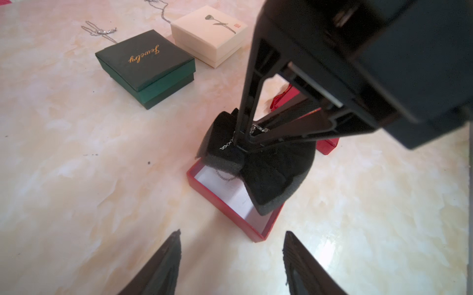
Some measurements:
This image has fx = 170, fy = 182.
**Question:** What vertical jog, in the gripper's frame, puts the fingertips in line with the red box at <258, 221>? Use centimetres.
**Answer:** The up/down move of the end effector in its own frame that lines it up with the red box at <258, 221> is 4.4 cm down.

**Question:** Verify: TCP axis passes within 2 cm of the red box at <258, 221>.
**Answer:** no

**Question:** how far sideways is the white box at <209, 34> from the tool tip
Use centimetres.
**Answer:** Measured sideways from the fingers, the position of the white box at <209, 34> is 3.5 cm left.

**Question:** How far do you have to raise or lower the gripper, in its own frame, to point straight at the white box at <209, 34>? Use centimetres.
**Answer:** For the arm to point straight at the white box at <209, 34>, its up/down shift in the end effector's frame is 11.3 cm up.

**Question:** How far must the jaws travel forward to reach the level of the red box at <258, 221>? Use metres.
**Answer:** The approach-axis offset between the TCP and the red box at <258, 221> is 0.046 m.

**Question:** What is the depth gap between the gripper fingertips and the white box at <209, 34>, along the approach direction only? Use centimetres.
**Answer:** To be level with the white box at <209, 34>, the gripper must still advance 22.6 cm.

